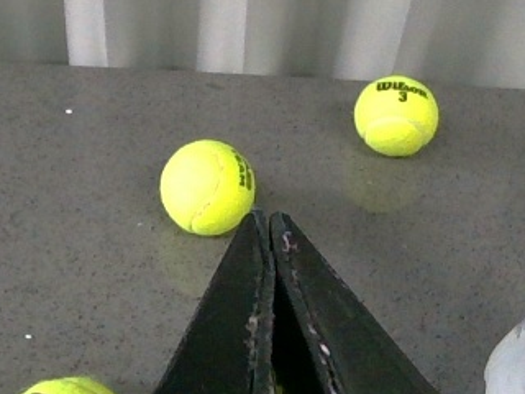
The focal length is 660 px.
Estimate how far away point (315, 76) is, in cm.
70.8
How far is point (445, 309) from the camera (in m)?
0.434
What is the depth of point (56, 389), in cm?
30.1
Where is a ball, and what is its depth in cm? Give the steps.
Location: (205, 181)
Edges: (174, 220), (240, 154)
Apparent size = sqrt((240 - 174)**2 + (220 - 154)**2) = 93 px
True size ~ 6.5 cm
Depth = focal length * true size / apparent size = 660 * 6.5 / 93 = 46.1 cm
